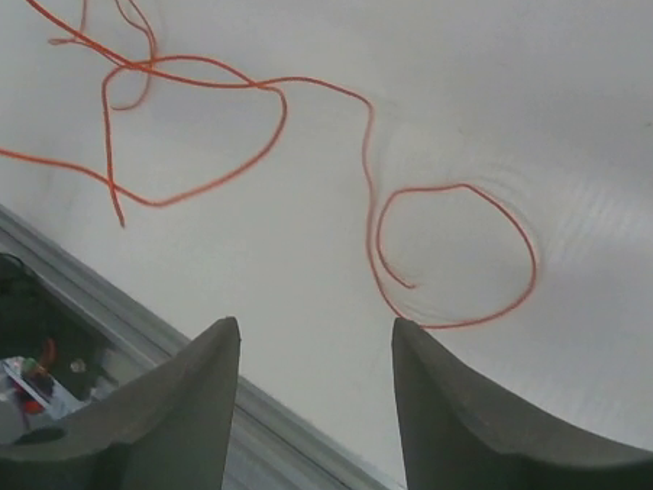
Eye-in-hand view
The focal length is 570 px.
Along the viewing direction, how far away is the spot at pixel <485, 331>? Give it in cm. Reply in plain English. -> The camera sees the spot at pixel <485, 331> at a depth of 34.4 centimeters.
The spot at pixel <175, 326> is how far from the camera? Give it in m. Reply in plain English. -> Seen from the camera, the spot at pixel <175, 326> lies at a depth of 0.471 meters.
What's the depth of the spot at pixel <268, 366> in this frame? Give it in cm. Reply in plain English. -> The estimated depth of the spot at pixel <268, 366> from the camera is 42.4 centimeters.
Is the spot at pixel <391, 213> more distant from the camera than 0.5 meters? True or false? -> false
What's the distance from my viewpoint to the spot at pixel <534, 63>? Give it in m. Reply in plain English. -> The spot at pixel <534, 63> is at a depth of 0.329 meters.
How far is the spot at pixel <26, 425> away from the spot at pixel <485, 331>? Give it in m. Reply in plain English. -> The straight-line distance between the spot at pixel <26, 425> and the spot at pixel <485, 331> is 0.498 meters.
